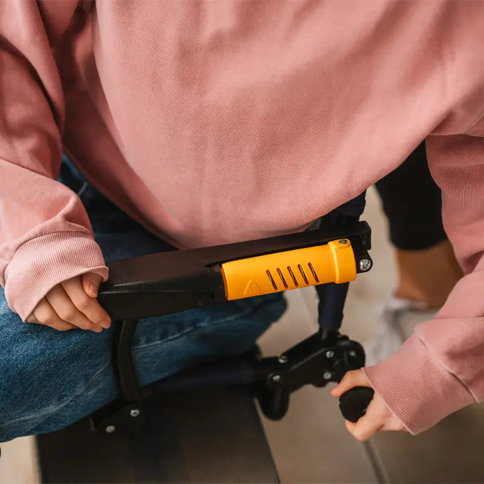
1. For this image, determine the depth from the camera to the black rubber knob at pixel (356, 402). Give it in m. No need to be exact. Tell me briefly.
Around 0.98 metres.
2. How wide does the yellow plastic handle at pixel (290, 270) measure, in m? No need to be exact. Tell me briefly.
Somewhere near 0.04 metres.
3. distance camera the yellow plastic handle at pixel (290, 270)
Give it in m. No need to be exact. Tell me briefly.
0.87 metres from the camera.
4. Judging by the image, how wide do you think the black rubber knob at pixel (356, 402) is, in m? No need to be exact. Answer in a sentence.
My estimate is 0.03 metres.
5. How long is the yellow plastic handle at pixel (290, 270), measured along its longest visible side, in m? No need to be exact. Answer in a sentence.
My estimate is 0.13 metres.
